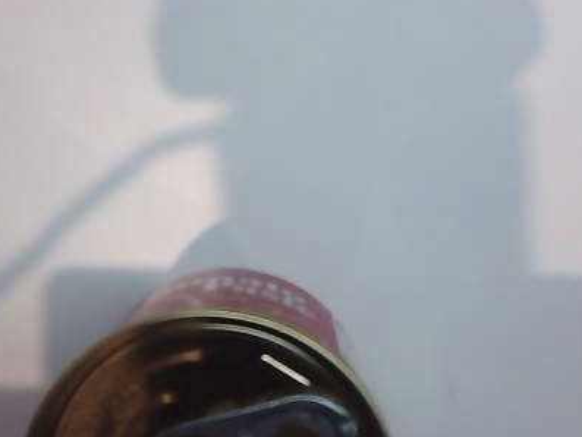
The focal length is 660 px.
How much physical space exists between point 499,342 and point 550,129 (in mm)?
50

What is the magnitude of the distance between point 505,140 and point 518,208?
0.052 feet

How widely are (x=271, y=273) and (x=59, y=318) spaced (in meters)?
0.052

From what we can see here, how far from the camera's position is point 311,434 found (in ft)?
0.295

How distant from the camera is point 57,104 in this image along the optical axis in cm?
15.1

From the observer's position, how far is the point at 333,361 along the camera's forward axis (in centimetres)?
9.1

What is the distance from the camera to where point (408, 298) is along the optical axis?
0.155m

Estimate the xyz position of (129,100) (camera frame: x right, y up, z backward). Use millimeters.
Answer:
(-36, 27, -150)

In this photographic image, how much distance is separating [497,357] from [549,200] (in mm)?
38

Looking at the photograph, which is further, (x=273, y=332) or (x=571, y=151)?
(x=571, y=151)

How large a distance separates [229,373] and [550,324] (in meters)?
0.093

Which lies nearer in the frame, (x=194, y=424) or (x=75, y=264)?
(x=194, y=424)

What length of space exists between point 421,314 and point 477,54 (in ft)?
0.195

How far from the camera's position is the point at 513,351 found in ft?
0.510

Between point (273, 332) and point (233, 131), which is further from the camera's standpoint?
point (233, 131)

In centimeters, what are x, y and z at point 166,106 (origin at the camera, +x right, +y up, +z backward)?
(-2.8, 2.5, -15.0)

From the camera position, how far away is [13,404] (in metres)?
0.161

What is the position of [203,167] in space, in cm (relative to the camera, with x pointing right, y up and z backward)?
(-2.0, 1.2, -15.2)

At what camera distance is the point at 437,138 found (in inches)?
5.87

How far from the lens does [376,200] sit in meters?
0.152

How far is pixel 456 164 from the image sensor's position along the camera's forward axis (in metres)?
0.150
